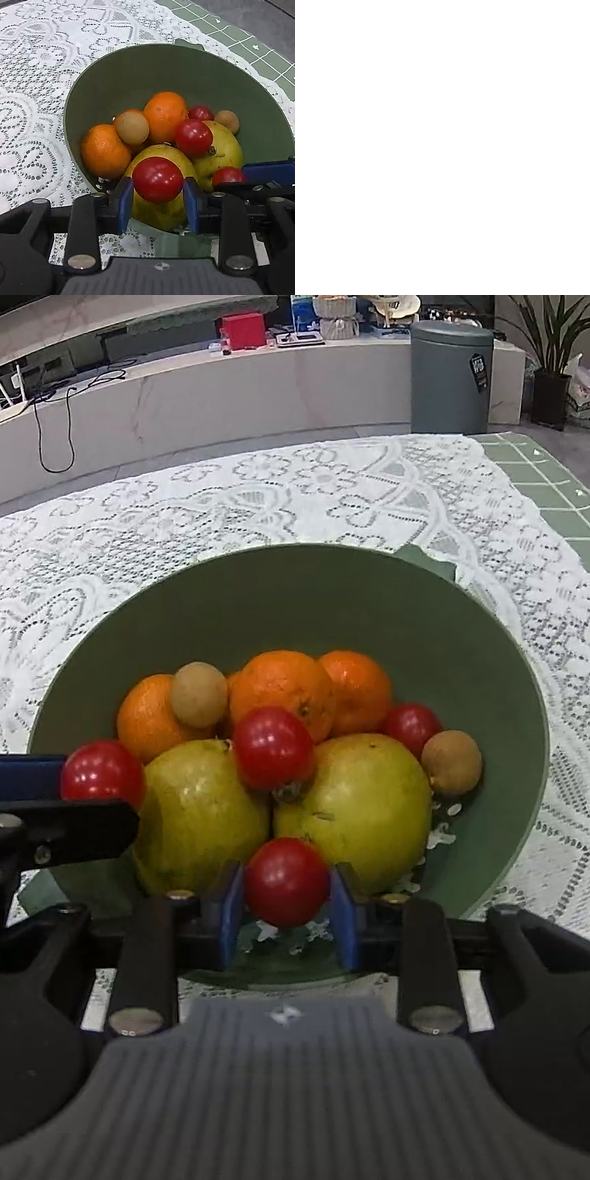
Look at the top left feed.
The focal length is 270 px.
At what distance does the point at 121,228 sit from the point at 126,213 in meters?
0.010

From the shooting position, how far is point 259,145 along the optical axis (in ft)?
0.836

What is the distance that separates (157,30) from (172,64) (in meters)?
0.186

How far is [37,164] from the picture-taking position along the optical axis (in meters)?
0.250

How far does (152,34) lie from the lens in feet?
1.349

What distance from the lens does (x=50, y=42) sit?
1.189 ft

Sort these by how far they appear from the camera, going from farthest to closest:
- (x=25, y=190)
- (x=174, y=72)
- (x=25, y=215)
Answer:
(x=174, y=72) > (x=25, y=190) > (x=25, y=215)

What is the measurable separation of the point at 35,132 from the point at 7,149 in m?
0.036

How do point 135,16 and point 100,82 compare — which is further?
point 135,16

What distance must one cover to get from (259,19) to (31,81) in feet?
5.435

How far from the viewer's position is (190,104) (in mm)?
300

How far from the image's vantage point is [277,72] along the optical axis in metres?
0.419

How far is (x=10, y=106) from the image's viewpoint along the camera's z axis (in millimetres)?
287

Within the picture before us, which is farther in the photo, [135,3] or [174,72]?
[135,3]

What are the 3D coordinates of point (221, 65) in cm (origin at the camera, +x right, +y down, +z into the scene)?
(7.8, -8.5, 26.7)

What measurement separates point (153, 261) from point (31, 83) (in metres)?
0.309

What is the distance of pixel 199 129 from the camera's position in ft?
0.683

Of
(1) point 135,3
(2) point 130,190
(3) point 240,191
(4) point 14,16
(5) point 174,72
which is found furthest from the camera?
(1) point 135,3

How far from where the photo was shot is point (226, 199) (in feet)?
0.340

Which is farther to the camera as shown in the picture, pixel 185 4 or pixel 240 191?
pixel 185 4

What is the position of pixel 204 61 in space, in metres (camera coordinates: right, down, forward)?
(0.060, -0.091, 0.271)

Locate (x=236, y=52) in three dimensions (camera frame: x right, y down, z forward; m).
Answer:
(0.154, -0.163, 0.428)

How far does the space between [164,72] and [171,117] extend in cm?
7.6
